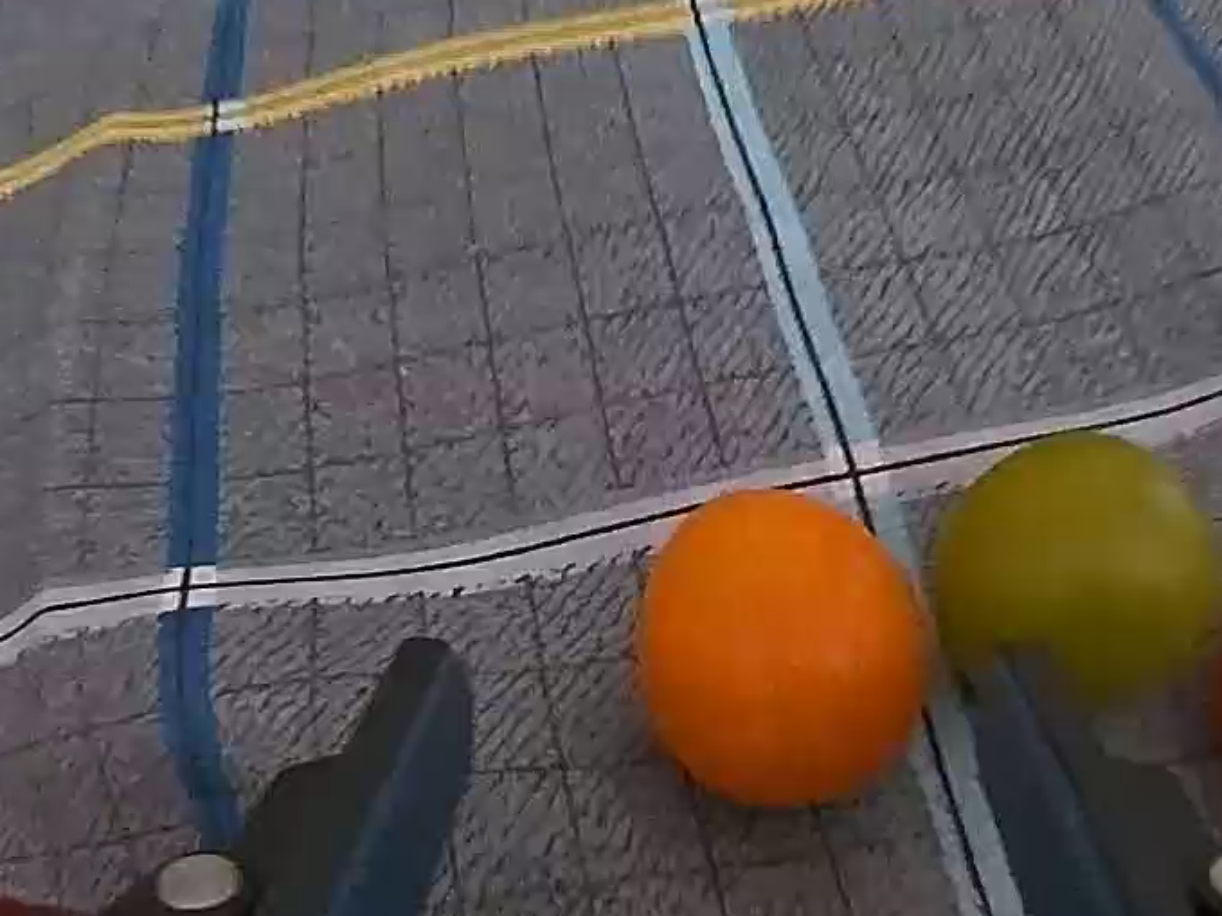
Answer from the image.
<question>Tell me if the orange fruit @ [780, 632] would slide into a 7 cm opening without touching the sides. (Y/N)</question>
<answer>Y</answer>
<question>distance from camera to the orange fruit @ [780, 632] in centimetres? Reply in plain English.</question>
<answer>Its depth is about 12.4 cm.</answer>
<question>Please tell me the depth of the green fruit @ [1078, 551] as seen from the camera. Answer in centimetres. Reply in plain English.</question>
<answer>12.7 cm or so.</answer>
